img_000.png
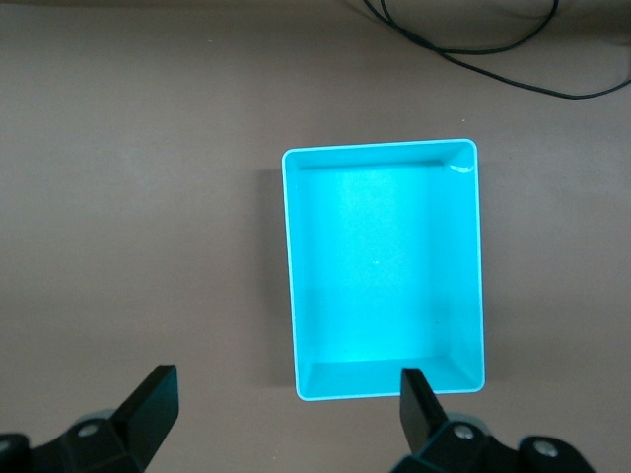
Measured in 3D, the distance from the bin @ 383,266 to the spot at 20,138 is fifty-eight centimetres.
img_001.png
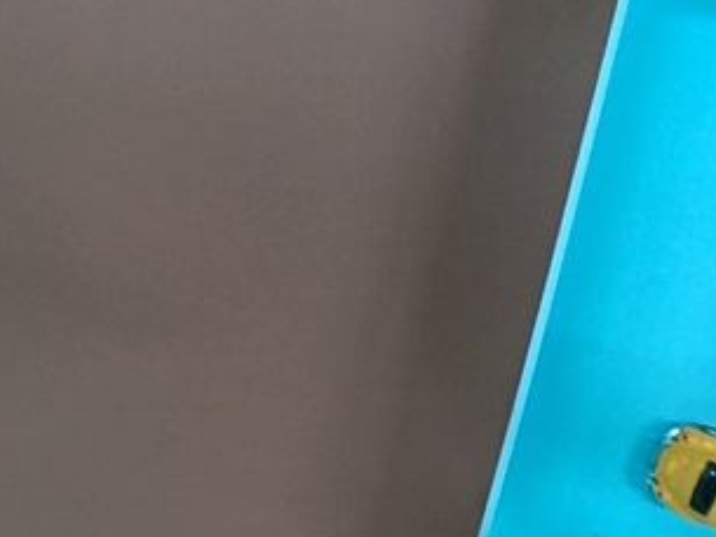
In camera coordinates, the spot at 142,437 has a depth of fifty centimetres.
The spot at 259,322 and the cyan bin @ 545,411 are sixteen centimetres apart.
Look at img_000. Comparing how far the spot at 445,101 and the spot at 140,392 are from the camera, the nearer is the spot at 140,392.
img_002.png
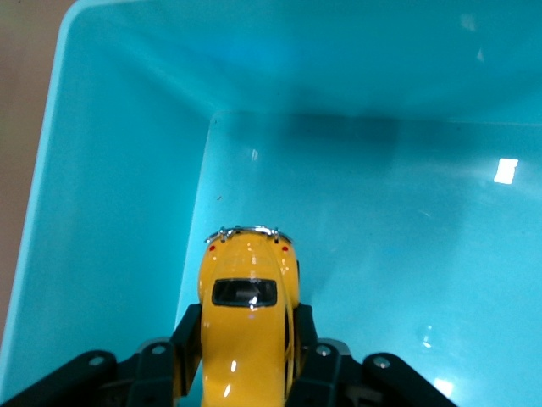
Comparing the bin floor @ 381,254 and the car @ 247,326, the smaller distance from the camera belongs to the car.
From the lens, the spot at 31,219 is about thirteen centimetres away.
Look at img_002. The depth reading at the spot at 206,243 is twenty-one centimetres.
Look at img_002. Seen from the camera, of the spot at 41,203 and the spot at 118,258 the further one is the spot at 118,258.
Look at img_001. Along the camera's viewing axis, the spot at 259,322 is forty-eight centimetres out.
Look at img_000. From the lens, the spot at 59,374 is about fifty-nine centimetres away.
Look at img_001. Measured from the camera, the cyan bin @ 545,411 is forty-six centimetres away.
